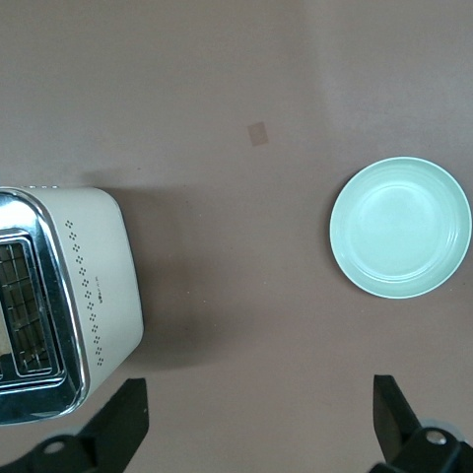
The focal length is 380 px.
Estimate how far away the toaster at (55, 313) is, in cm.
41.1
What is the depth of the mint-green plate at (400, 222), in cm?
54.2
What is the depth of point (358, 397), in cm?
59.4
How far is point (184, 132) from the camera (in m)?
0.538
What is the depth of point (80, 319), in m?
0.401
